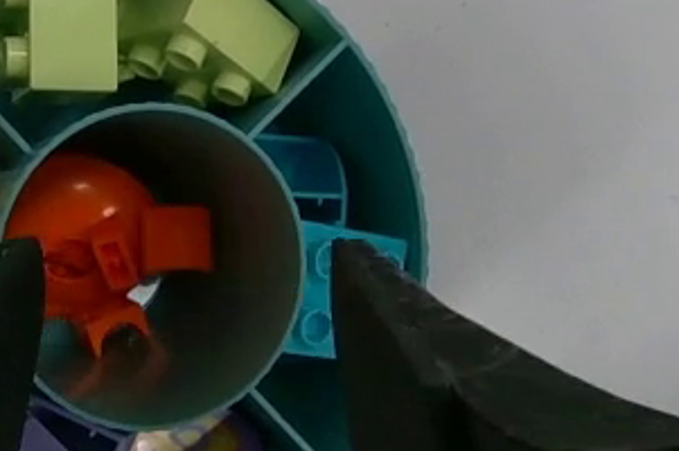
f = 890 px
Left or right: in which direction does the small orange plastic brick at (177, 240) need to move to be horizontally centred, with the camera kept still?
Right
Is the small orange plastic brick at (177, 240) too wide for the jaws at an opening of 2.8 centimetres?
No
